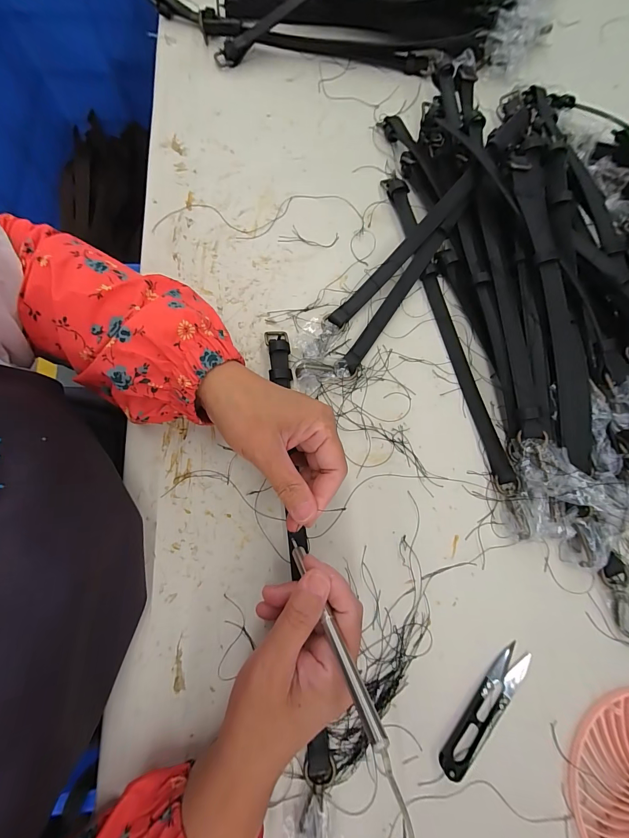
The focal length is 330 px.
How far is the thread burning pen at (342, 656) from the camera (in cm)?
21.2
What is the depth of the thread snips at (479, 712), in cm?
24.9
